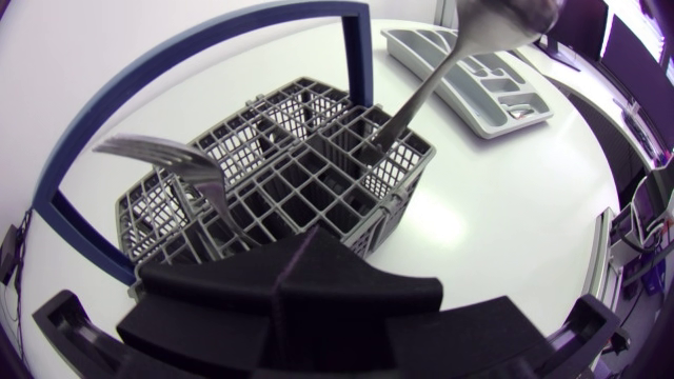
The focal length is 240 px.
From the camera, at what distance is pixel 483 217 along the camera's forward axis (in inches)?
9.69

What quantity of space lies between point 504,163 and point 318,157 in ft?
1.029

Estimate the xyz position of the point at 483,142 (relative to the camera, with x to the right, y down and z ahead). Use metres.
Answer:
(0.252, -0.047, 0.323)

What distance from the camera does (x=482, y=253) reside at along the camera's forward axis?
0.718 ft

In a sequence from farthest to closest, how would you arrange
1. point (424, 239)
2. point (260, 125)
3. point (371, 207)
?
point (424, 239), point (260, 125), point (371, 207)

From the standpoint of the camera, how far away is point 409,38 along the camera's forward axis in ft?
1.625

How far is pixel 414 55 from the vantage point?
400 millimetres

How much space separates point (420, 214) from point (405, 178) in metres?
0.136

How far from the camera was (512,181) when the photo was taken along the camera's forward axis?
0.274 meters

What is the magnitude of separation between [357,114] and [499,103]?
0.324 m

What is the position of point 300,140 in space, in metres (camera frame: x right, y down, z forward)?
(-0.018, -0.022, 0.162)

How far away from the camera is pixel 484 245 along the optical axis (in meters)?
0.224

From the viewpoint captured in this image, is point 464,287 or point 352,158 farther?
point 464,287

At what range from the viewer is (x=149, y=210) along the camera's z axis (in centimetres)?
13.1

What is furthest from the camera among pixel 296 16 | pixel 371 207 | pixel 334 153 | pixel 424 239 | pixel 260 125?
pixel 424 239

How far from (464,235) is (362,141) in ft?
0.590

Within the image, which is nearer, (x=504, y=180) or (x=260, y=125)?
(x=260, y=125)

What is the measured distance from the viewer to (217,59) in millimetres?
551

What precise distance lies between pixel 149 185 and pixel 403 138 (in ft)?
0.654

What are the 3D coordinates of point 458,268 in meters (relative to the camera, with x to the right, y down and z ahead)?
(0.141, 0.104, 0.213)

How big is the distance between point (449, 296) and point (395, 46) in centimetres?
48.0

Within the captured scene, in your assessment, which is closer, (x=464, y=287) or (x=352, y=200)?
(x=352, y=200)

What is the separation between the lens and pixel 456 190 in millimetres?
274
